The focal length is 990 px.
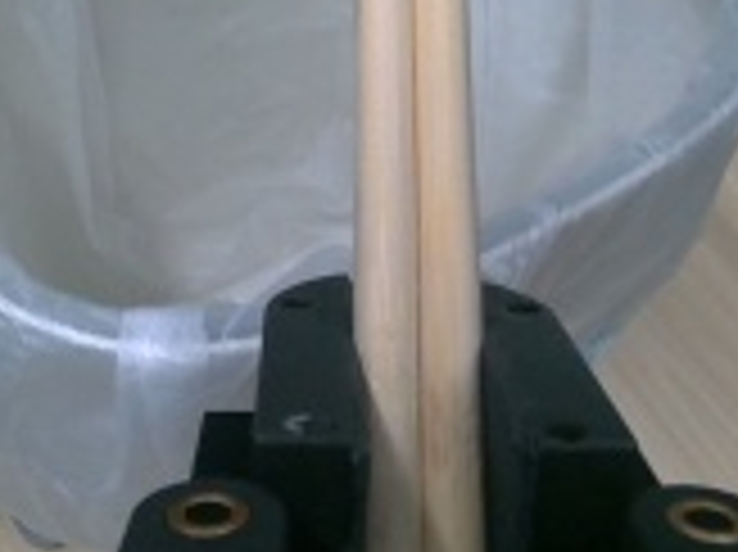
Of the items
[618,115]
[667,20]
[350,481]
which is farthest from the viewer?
[618,115]

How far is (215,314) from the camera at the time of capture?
164 mm

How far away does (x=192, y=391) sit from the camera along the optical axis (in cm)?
16.3

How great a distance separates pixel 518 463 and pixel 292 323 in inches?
1.12

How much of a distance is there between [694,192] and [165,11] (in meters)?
0.201

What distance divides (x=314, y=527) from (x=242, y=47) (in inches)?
12.53

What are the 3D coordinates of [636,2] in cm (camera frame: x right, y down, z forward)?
(6.8, -7.0, 25.7)

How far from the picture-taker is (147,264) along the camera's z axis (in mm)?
406

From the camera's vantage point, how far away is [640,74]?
264 mm

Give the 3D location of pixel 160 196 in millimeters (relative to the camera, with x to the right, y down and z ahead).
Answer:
(-86, -32, 398)

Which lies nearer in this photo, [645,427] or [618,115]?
[618,115]

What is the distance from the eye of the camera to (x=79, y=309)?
0.532 feet

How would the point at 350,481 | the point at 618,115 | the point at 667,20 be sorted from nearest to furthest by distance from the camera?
the point at 350,481, the point at 667,20, the point at 618,115

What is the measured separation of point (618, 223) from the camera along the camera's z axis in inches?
7.74

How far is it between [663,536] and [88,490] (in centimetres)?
13.9

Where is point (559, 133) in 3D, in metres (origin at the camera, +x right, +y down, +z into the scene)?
(0.059, -0.044, 0.312)

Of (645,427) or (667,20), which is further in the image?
(645,427)

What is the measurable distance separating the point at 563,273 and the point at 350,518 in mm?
129

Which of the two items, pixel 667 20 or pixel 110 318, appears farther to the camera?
pixel 667 20

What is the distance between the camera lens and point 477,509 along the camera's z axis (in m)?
0.086

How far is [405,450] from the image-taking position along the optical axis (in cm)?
8.8

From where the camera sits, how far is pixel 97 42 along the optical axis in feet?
1.043

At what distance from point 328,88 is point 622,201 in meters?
0.227
